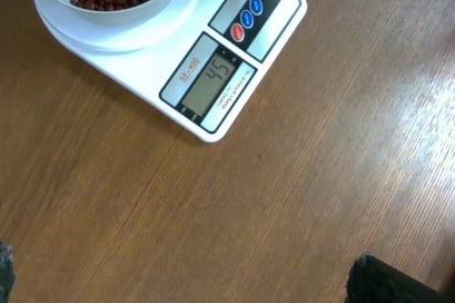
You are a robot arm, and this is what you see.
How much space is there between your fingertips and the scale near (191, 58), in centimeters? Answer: 22.6 centimeters.
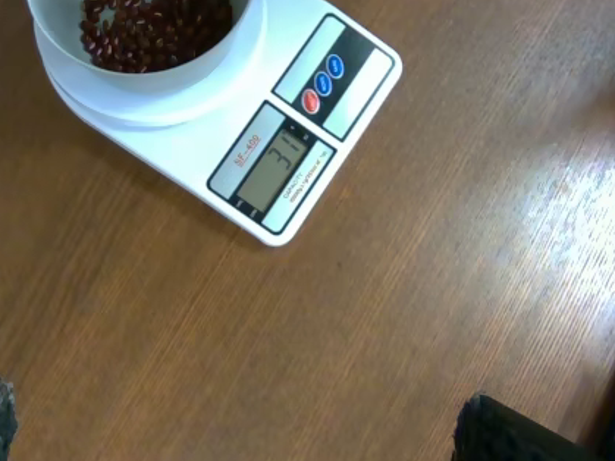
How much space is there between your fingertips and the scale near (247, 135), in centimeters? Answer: 22.6 centimeters.
